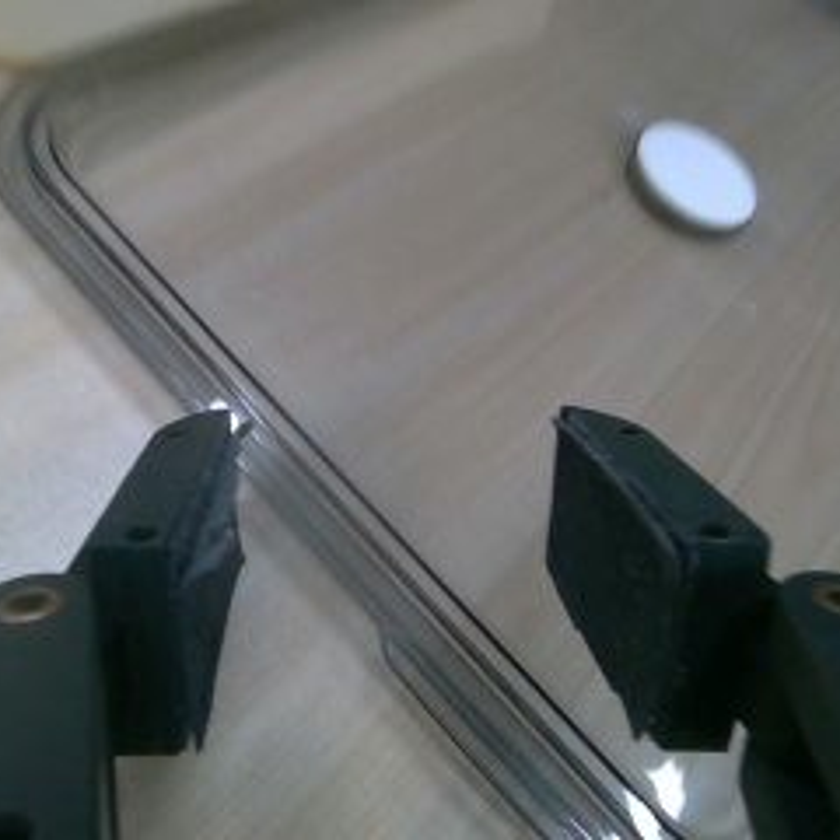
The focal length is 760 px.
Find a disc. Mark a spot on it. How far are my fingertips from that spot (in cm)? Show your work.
Where the fingertips would meet: at (391, 463), depth ~ 11.2 cm
Disc: at (694, 173), depth ~ 20.3 cm
Forward = object depth - fingertip depth = 20.3 - 11.2 = 9.1 cm
Right of the fingertips ~ 9.1 cm
Down from the fingertips ~ -7.3 cm
Total distance = sqrt(forward**2 + right**2 + down**2) = sqrt(9.1**2 + 9.1**2 + (-7.3)**2) = 14.8 cm
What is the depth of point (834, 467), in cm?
17.3
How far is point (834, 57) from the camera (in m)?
0.26
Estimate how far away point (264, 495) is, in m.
0.13
